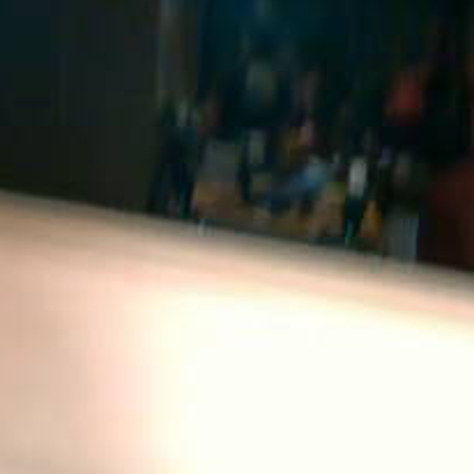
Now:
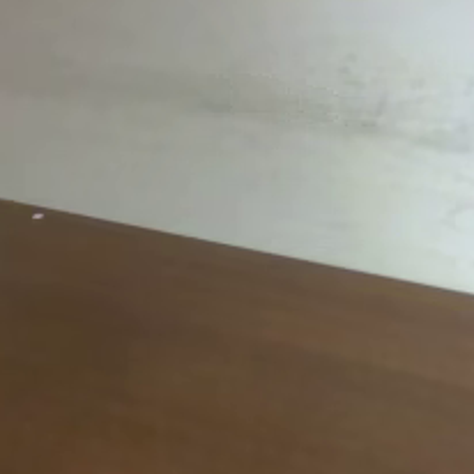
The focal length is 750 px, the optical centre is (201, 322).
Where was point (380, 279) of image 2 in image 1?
out of view
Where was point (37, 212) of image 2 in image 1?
out of view
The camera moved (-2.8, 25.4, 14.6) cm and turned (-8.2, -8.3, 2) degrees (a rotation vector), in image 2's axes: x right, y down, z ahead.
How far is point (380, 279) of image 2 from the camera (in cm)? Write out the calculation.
In image 1: out of view, so can't triangulate
Depth by eye ~ 63.0 cm
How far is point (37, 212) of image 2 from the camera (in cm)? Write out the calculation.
In image 1: out of view, so can't triangulate
Depth by eye ~ 75.5 cm
